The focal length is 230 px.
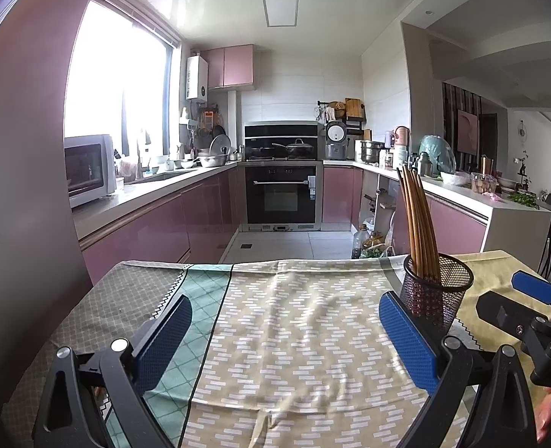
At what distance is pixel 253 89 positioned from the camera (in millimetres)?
2629

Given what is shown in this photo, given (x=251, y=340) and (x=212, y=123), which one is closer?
(x=251, y=340)

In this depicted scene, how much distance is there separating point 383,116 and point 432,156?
93.9cm

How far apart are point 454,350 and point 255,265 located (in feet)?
1.246

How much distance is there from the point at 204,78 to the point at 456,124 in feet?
11.958

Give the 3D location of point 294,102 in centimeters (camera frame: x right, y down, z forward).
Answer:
(23.0, -154.5, 268.2)

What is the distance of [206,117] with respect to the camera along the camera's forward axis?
8.441 ft

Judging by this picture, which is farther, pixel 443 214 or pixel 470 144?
pixel 470 144

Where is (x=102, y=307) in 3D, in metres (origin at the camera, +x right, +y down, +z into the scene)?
(-0.281, 0.133, 0.283)

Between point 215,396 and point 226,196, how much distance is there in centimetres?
196.6

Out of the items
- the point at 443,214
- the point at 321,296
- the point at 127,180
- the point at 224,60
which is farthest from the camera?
the point at 224,60

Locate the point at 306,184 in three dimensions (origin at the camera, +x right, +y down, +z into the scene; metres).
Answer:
(0.331, -0.423, 2.456)

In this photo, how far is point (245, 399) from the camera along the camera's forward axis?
0.175 m

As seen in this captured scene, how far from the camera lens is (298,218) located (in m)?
2.598

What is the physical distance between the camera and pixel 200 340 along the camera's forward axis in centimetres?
25.1

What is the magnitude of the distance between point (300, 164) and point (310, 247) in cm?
87.3

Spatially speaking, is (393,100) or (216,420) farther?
(393,100)

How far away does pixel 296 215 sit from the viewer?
101.94 inches

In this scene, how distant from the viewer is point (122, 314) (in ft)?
0.915

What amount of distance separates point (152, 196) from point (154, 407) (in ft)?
2.697

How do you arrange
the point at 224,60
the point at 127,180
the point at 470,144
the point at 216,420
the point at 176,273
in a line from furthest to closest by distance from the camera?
the point at 470,144 > the point at 224,60 > the point at 127,180 > the point at 176,273 > the point at 216,420

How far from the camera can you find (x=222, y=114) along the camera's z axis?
8.959 feet

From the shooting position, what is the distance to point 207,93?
2417 mm
